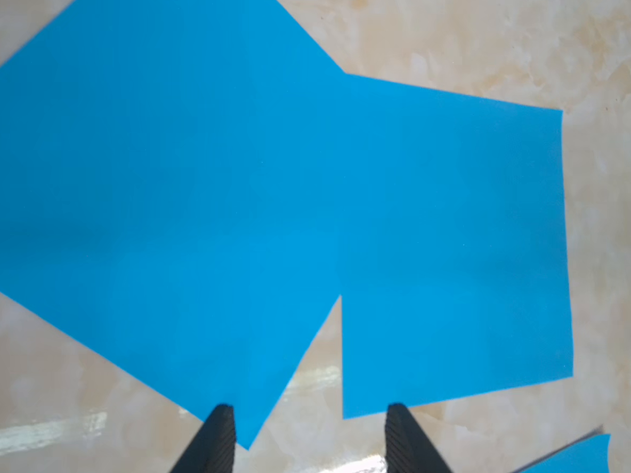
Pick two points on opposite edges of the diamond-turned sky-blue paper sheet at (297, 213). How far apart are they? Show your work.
True size ≈ 37.3 cm
Endpoints: (27, 43), (561, 379)
Size in the image = √((561 - 27)² + (379 - 43)²) = 631 px
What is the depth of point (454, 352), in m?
0.23
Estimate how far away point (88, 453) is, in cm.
15.9
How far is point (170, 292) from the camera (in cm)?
17.5
